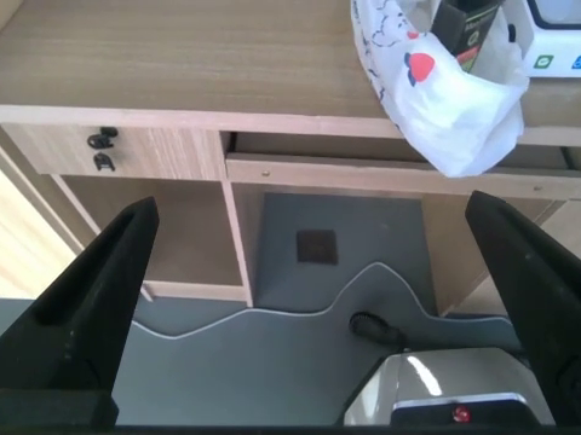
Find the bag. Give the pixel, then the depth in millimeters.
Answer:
[455,85], 347 millimeters

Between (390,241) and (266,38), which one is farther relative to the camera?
(390,241)

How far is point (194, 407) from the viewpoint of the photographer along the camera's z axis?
91.4 centimetres

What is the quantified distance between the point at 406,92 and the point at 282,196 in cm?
88.1

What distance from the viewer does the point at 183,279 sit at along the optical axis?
96.8 cm

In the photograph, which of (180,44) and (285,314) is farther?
(285,314)

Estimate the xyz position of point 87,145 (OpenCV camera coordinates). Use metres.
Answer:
(-0.272, -0.096, 0.524)

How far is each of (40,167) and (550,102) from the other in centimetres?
68.0

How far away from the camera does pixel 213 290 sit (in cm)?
100.2

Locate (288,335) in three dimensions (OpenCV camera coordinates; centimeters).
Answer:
(-0.6, 30.3, 101.6)

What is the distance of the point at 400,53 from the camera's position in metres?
0.372

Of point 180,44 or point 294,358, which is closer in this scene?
point 180,44

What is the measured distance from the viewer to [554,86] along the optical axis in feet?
1.643

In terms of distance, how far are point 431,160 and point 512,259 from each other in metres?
0.315

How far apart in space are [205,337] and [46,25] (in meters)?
0.752

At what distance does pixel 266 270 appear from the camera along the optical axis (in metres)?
1.113

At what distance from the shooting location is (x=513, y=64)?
0.439 metres

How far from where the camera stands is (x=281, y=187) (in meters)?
1.242
